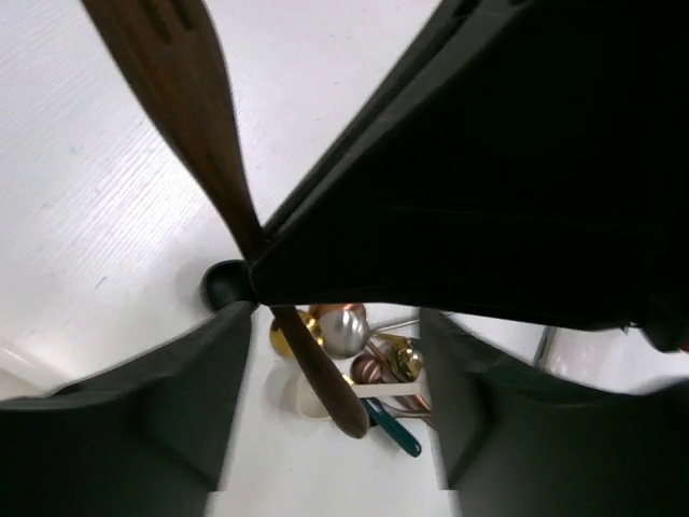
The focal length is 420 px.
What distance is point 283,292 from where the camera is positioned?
96 mm

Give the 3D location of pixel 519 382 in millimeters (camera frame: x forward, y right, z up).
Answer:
(76, 31, -21)

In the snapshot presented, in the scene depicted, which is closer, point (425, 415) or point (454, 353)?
point (454, 353)

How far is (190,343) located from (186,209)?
0.847 feet

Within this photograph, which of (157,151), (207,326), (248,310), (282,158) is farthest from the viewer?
(282,158)

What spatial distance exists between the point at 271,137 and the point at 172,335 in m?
0.189

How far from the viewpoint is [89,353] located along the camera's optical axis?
29.4 cm

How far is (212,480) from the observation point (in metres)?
0.109

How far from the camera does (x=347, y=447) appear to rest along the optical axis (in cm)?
37.7

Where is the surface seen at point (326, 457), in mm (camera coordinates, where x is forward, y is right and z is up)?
(367, -18, -169)

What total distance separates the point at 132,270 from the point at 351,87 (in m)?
0.270

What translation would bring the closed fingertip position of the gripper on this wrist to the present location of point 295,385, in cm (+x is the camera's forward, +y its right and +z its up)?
(20.4, -3.8, -8.5)

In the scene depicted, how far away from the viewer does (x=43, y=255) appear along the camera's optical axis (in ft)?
0.946

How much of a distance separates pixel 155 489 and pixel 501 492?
0.207 ft

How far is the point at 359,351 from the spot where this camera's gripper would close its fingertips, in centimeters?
24.3

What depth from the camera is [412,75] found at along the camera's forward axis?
0.076m

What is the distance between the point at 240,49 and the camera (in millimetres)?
373

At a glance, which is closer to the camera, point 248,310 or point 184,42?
point 184,42

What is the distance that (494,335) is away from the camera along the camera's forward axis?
1.563ft

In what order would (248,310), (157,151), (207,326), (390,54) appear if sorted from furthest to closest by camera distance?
(390,54) → (157,151) → (248,310) → (207,326)

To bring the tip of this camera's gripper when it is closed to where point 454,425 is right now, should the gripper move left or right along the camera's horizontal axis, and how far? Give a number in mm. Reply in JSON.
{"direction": "right", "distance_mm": 31}

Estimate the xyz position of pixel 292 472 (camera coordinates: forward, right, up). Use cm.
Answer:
(35.1, -4.6, -17.4)

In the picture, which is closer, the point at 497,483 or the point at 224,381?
the point at 497,483

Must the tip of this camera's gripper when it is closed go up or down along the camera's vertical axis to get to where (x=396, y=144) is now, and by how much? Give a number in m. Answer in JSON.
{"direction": "up", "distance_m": 0.037}

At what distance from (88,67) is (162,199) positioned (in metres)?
0.111

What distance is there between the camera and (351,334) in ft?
1.238
